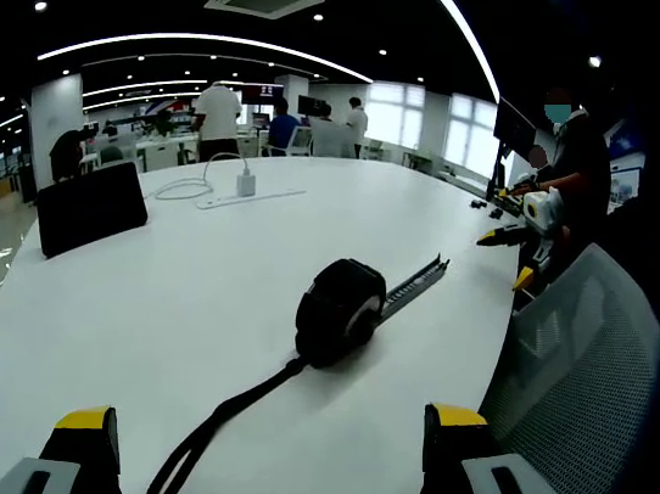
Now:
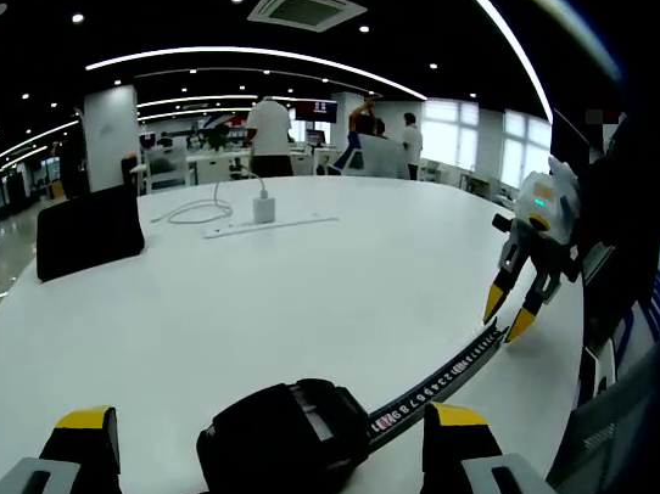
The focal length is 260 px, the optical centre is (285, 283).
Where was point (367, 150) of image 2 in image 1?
[316, 132]
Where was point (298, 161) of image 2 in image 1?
[244, 143]
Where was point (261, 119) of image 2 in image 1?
[210, 104]
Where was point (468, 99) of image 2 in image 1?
[415, 82]
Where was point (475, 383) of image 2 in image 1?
[432, 292]
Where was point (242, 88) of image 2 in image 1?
[187, 73]
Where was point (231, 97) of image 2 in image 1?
[175, 83]
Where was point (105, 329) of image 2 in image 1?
[143, 281]
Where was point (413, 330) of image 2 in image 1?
[382, 262]
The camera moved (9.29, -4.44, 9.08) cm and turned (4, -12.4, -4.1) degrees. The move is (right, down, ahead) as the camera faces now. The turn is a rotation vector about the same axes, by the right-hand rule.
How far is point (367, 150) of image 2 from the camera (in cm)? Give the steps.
In image 1: (316, 132)
Lens distortion: too large to triangulate
Depth by eye: about 140.4 cm
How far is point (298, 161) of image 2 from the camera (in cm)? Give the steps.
In image 1: (244, 143)
Lens distortion: too large to triangulate
Depth by eye: about 326.2 cm
